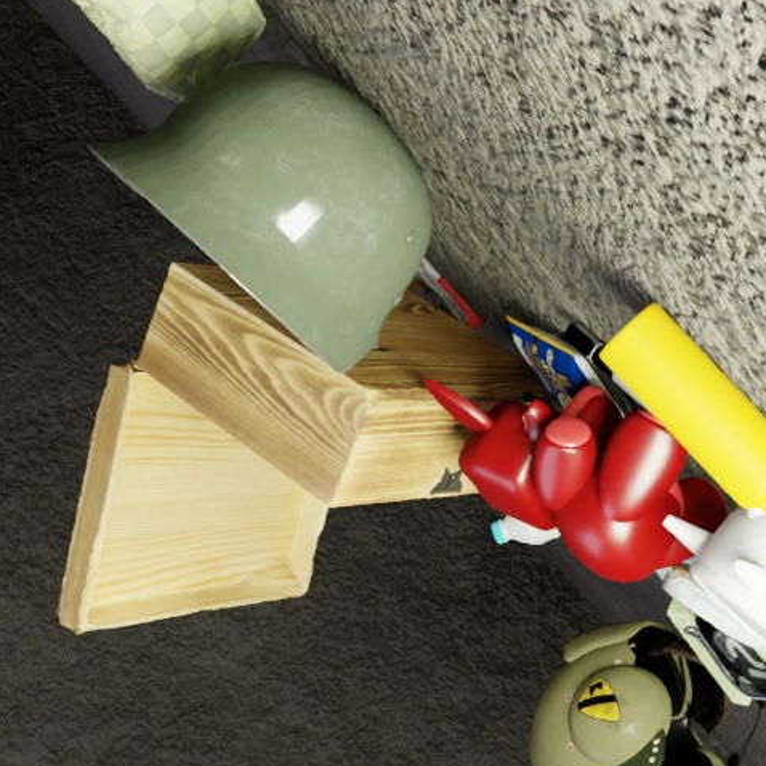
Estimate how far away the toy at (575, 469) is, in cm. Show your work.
Endpoints: (426, 380), (714, 530)
Real size ≈ 23.3 cm
Size in pixels = √((714 − 426)² + (530 − 380)²) = 325 px
Focal length ≈ 1470 px
Distance = focal length × real size / size in pixels = 1470 × 23.3 / 325 = 105.4 cm
